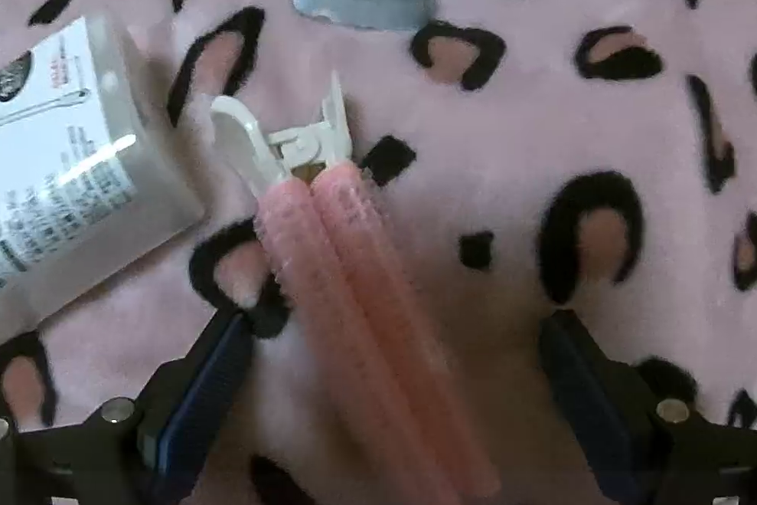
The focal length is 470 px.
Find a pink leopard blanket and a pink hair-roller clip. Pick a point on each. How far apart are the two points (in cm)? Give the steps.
Pink leopard blanket: pixel (605, 131), depth ≈ 12.2 cm
Pink hair-roller clip: pixel (324, 235), depth ≈ 9.7 cm
Offset across the image ≈ 7.8 cm
Depth offset = 12.2 - 9.7 = 2.5 cm
Total distance = √(offset across the image² + depth offset²) = √(7.8² + 2.5²) = 8.2 cm
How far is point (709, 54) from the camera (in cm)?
13.1
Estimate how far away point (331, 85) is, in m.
0.12
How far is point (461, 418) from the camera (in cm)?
9.2
